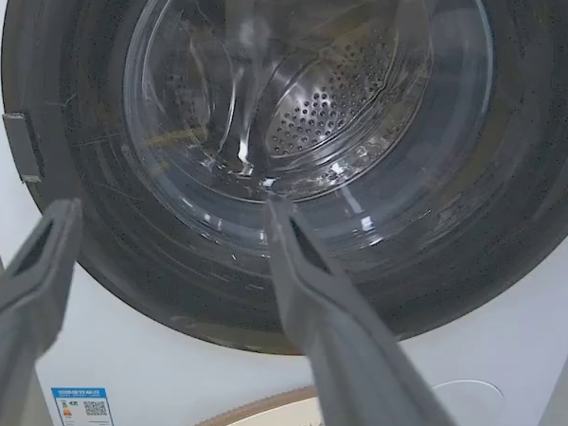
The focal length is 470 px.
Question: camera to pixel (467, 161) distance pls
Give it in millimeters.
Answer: 449 mm

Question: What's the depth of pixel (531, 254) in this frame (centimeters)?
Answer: 45.6 cm

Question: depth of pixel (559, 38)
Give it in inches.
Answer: 14.7 in

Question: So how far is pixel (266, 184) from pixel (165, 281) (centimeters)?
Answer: 14.4 cm

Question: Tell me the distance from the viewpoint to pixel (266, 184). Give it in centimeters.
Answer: 48.6 cm

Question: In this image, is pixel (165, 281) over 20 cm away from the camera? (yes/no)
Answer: Yes

